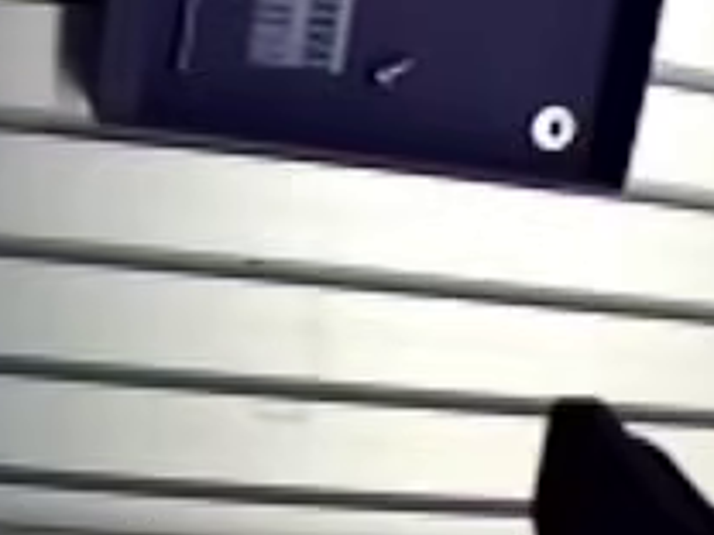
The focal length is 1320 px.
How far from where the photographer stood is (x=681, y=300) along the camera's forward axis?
58.0cm

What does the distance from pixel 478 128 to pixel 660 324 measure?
13.3 centimetres

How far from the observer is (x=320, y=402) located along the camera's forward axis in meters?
0.550

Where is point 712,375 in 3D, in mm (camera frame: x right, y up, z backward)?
(167, -48, -595)

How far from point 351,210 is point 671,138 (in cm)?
14.3

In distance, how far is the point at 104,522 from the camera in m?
0.545

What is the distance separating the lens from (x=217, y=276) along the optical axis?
1.710ft

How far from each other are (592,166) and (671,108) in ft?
0.155

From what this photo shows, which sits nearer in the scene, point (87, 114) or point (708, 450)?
point (87, 114)

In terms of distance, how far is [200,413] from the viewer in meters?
0.537

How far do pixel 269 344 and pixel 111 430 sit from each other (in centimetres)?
7.3

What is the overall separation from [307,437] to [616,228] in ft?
0.520

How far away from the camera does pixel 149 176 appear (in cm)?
49.8

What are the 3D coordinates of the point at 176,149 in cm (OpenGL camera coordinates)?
(-6.8, 4.5, -49.7)

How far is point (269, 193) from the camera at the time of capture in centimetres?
51.1

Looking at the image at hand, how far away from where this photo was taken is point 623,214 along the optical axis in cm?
55.4

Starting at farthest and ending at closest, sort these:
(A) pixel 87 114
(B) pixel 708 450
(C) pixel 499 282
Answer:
(B) pixel 708 450 > (C) pixel 499 282 > (A) pixel 87 114

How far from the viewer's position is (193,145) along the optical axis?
498 millimetres

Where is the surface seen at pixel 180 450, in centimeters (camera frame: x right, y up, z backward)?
(-7.3, -7.6, -54.1)

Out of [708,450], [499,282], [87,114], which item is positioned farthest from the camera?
[708,450]

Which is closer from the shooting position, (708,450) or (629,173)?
(629,173)

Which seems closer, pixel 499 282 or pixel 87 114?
pixel 87 114

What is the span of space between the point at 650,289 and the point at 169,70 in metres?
0.234
